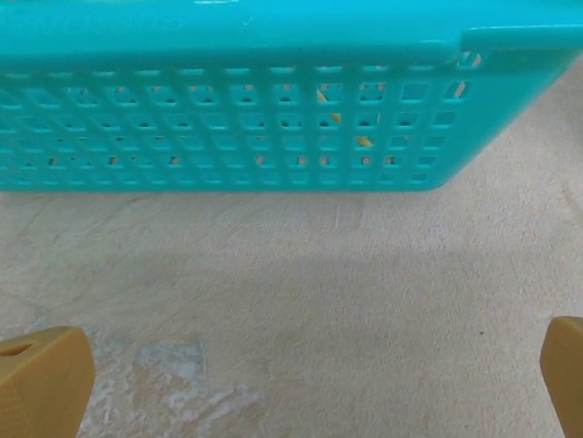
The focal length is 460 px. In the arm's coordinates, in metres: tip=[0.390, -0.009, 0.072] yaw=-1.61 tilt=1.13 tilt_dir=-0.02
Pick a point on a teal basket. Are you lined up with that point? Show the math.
Teal basket: at (139, 64)
Where the gripper would land if it went straight down: (318, 403)
Offset right in the picture ≈ -0.030 m
Offset up in the picture ≈ 0.035 m
Picture right, in the arm's axes = (cos(yaw), sin(yaw)) = (cos(-1.61), sin(-1.61)) = (-0.039, -0.999)
Picture up, in the arm's axes = (-sin(yaw), cos(yaw)) = (0.999, -0.039)
Move = offset right * picture right + offset up * picture up = -0.030 * (-0.039, -0.999) + 0.035 * (0.999, -0.039) = (0.036, 0.029) m
Goal = tip + move = (0.390, -0.009) + (0.036, 0.029) = (0.426, 0.020) m
Length of the move = sqrt(0.036^2 + 0.029^2) = 0.046 m
Lined up (within 0.02 m)? 0.046 >= 0.02, so no
